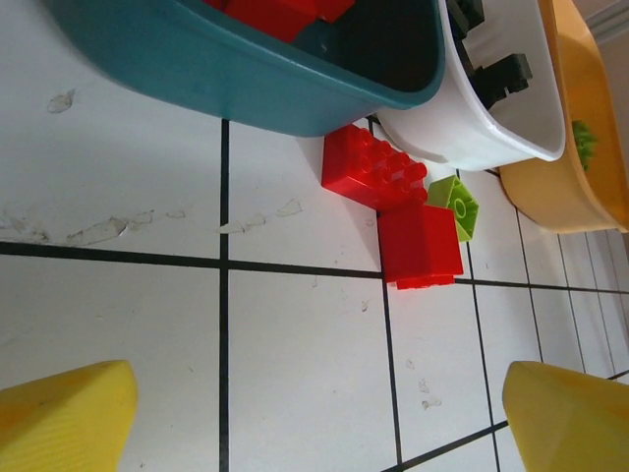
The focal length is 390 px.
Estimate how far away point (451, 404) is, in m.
0.238
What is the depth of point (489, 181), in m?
0.338
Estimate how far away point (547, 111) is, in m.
0.291
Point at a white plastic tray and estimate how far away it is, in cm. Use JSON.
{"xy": [450, 130], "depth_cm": 21.9}
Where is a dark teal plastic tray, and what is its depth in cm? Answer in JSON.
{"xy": [178, 51], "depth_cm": 11.5}
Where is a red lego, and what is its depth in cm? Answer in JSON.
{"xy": [366, 171], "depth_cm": 19.3}
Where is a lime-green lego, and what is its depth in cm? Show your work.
Pixel: (448, 192)
Opposite edges: (435, 182), (474, 227)
Size in the image = √((474 - 435)² + (227 - 182)²) = 60 px
True size ≈ 3.8 cm
Distance = focal length · true size / size in the image = 390 · 3.8 / 60 = 24.7 cm
